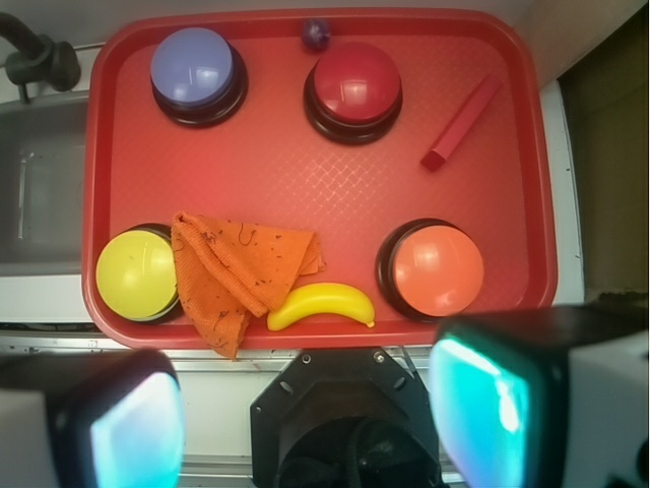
Euclidean distance point [166, 168] to the red button seen at [354, 85]: 0.180 m
measured depth of the small red rectangular block seen at [462, 121]: 0.280 m
camera depth of the red tray seen at [305, 173]: 0.300 m
lens-to-red button seen at [354, 85] distance: 0.270 m
